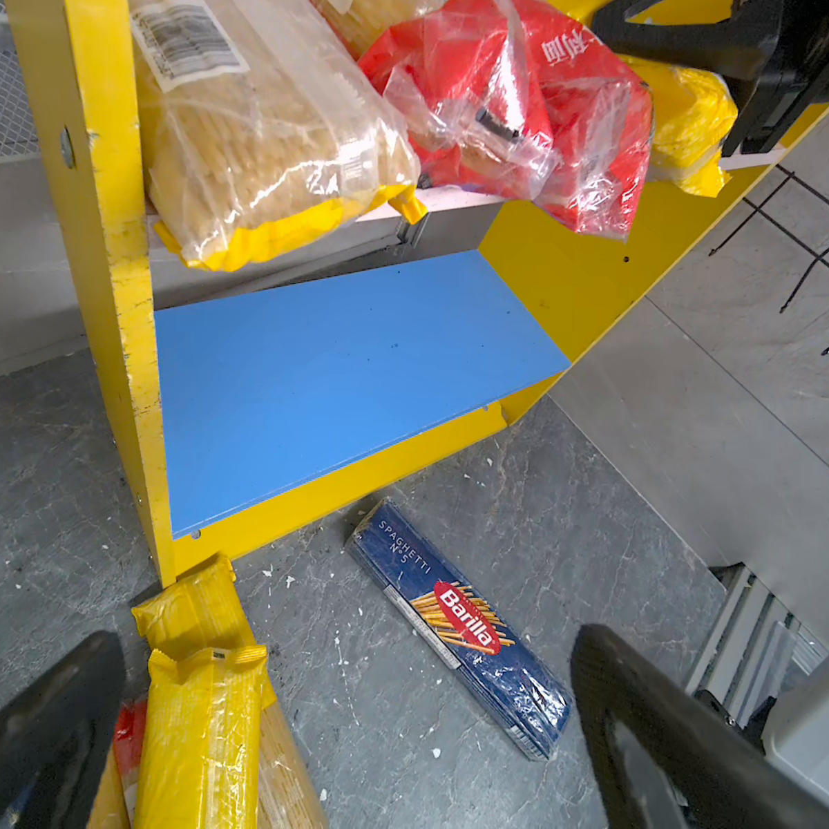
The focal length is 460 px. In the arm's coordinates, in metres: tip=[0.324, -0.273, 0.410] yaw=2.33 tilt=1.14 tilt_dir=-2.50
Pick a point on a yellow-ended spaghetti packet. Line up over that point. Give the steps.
Yellow-ended spaghetti packet: pixel (201, 735)
Going straight down, the gripper lands at: (236, 748)
Gap right in the image: about -0.026 m
Gap up in the image: about 0.007 m
Image right, in the arm's axes = (cos(yaw), sin(yaw)) = (cos(2.33), sin(2.33)) = (-0.688, 0.725)
Image up, in the arm's axes = (-sin(yaw), cos(yaw)) = (-0.725, -0.688)
Move = gap right * image right + gap up * image up = -0.026 * (-0.688, 0.725) + 0.007 * (-0.725, -0.688) = (0.013, -0.024) m
New position = tip + move = (0.324, -0.273) + (0.013, -0.024) = (0.337, -0.297) m
Length of the move = sqrt(0.013^2 + (-0.024)^2) = 0.027 m
Lined up already (within 0.02 m)? 0.027 >= 0.02, so no
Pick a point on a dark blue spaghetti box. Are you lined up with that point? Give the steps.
Dark blue spaghetti box: pixel (450, 614)
Going straight down, the gripper lands at: (236, 748)
Gap right in the image: about 0.201 m
Gap up in the image: about 0.106 m
Image right, in the arm's axes = (cos(yaw), sin(yaw)) = (cos(2.33), sin(2.33)) = (-0.688, 0.725)
Image up, in the arm's axes = (-sin(yaw), cos(yaw)) = (-0.725, -0.688)
Move = gap right * image right + gap up * image up = 0.201 * (-0.688, 0.725) + 0.106 * (-0.725, -0.688) = (-0.215, 0.073) m
New position = tip + move = (0.324, -0.273) + (-0.215, 0.073) = (0.109, -0.200) m
Length of the move = sqrt((-0.215)^2 + 0.073^2) = 0.227 m
Lined up (within 0.02 m)? 0.227 >= 0.02, so no
